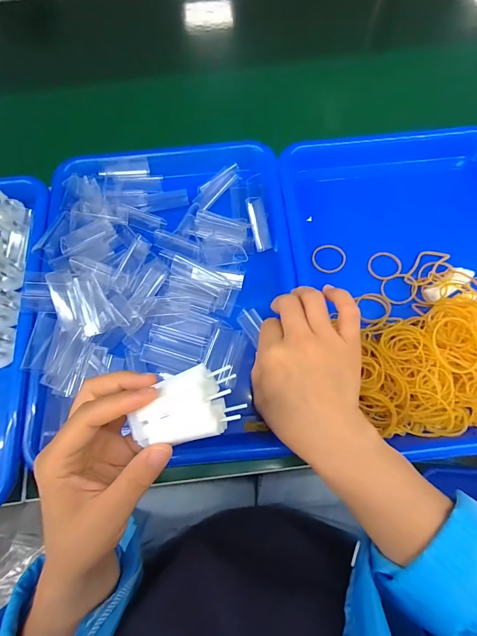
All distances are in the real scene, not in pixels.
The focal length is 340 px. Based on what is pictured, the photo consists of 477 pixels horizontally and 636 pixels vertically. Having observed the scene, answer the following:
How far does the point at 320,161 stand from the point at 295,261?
5.24 inches

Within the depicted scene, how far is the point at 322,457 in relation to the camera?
0.752ft

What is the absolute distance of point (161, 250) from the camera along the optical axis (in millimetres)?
346

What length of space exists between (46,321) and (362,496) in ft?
0.959

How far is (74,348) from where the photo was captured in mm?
297

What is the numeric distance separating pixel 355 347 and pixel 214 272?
0.163m

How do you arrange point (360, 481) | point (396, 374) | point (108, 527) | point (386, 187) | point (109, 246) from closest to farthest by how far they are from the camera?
point (108, 527) → point (360, 481) → point (396, 374) → point (109, 246) → point (386, 187)

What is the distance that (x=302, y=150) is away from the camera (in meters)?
0.367

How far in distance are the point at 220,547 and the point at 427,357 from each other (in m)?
0.245

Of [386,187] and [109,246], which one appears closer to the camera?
[109,246]

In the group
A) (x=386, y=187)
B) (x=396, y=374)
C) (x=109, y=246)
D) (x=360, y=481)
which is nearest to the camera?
(x=360, y=481)

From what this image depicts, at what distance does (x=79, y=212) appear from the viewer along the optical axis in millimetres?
336

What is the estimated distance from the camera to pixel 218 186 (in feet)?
1.223

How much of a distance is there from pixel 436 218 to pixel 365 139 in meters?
0.117

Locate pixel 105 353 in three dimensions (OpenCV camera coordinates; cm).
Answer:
(-12.1, 3.2, 30.4)

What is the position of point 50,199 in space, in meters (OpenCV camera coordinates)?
(-0.199, -0.126, 0.355)

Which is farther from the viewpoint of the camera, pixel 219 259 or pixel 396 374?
pixel 219 259

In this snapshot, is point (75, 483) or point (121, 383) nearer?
point (75, 483)

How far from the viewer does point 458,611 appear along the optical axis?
0.199 m

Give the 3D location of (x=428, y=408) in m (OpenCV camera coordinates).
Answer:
(0.155, 0.074, 0.274)

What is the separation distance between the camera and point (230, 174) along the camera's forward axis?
0.376 m

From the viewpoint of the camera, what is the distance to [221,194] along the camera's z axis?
1.227 feet

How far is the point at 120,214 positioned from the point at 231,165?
135mm
